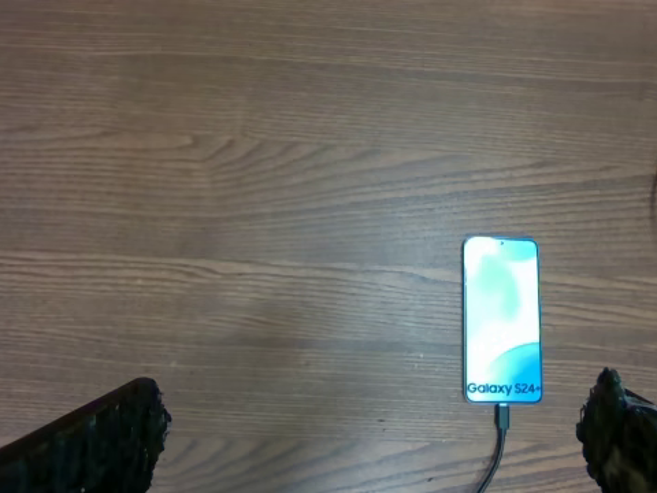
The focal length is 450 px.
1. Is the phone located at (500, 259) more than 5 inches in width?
nope
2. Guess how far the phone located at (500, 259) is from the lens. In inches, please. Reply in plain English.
The phone located at (500, 259) lies at roughly 17.4 inches from the camera.
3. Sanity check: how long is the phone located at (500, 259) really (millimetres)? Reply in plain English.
End to end, the phone located at (500, 259) spans about 158 millimetres.
